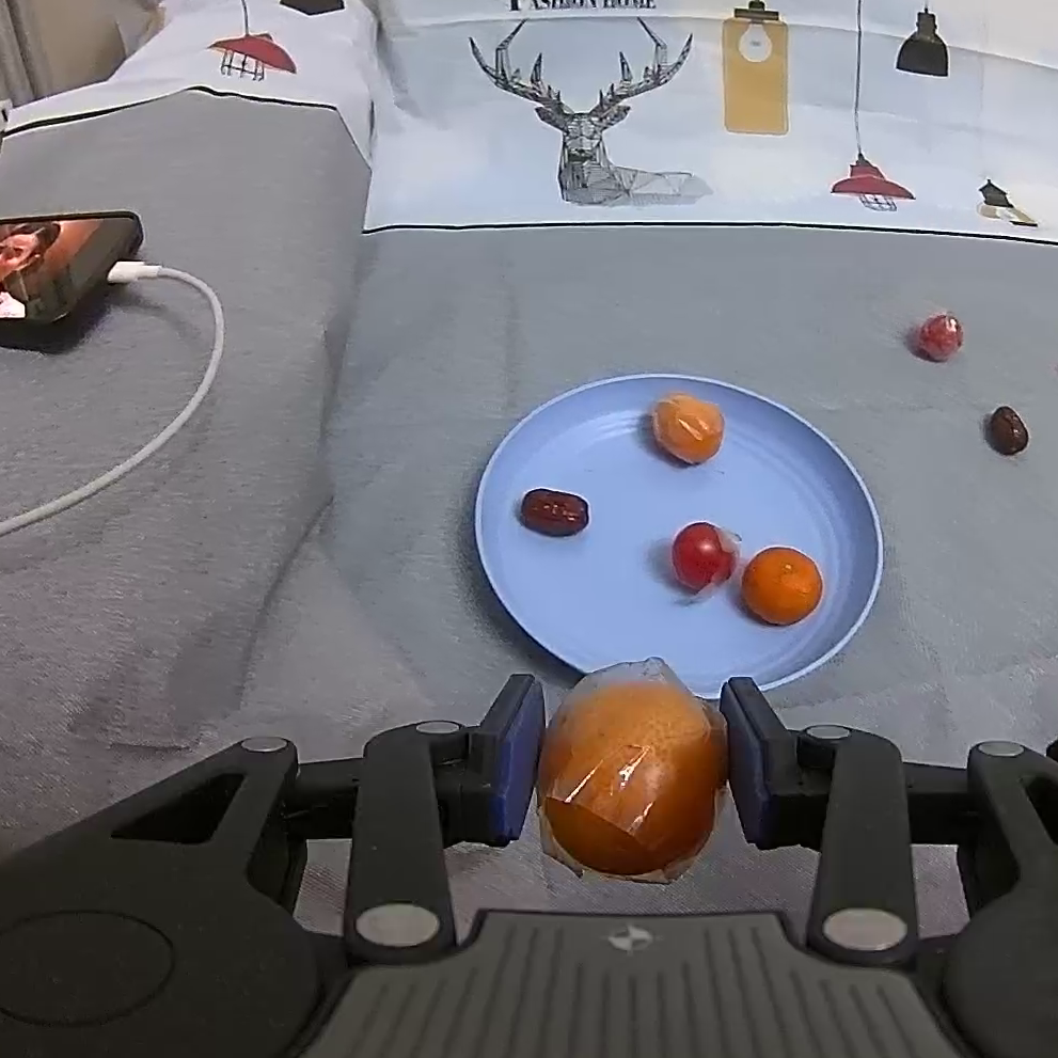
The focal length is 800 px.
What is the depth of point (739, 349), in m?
0.495
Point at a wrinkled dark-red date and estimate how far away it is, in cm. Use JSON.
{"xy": [555, 511], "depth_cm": 37.5}
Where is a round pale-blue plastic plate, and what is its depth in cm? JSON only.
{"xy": [597, 439], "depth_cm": 42.3}
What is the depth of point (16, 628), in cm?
18.0
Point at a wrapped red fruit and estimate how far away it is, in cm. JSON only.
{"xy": [936, 335], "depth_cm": 49.3}
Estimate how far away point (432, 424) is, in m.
0.430
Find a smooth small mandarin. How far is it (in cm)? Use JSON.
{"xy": [779, 584], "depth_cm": 35.3}
